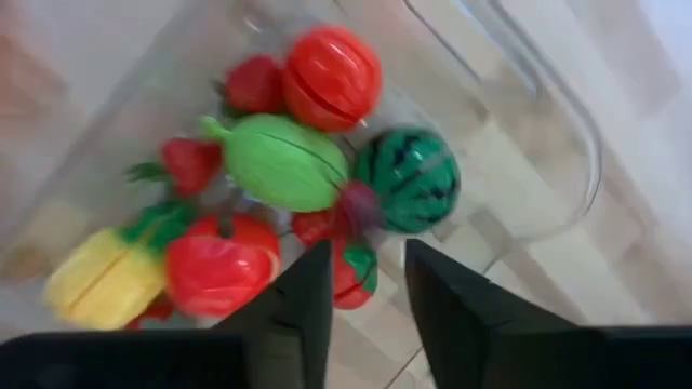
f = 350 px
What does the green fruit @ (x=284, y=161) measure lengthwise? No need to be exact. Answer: 3 inches end to end.
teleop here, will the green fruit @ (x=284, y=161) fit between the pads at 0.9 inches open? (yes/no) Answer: no
